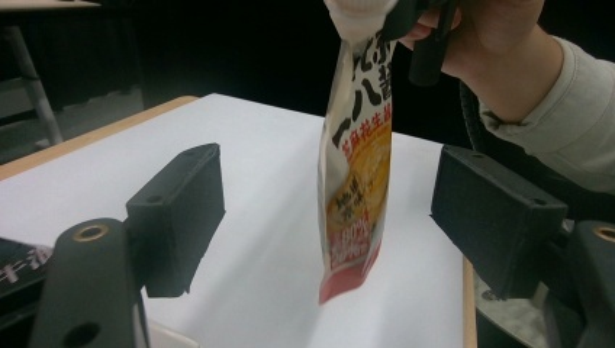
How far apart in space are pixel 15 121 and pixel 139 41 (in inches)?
38.05

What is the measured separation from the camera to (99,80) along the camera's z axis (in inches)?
87.13

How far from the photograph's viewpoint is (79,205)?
338mm

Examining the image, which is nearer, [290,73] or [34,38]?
[290,73]

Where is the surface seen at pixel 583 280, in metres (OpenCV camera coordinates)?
(0.055, 0.021, 0.062)

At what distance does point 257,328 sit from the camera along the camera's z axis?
24.0 cm

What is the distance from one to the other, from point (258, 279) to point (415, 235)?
0.583 feet

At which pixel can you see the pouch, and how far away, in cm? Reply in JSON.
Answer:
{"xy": [358, 167], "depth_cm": 13.3}

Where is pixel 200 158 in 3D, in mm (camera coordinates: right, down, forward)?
(-32, -5, 95)

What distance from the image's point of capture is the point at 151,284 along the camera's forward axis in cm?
7.9

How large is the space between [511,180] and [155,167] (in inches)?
16.44

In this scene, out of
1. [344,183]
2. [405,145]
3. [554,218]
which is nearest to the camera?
[554,218]

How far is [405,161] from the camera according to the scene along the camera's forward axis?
491 millimetres

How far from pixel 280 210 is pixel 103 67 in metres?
2.465

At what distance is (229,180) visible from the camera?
40.5 cm

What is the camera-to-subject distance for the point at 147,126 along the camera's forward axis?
0.516 meters

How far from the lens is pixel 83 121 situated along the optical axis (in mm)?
1987

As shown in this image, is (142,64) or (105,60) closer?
(142,64)
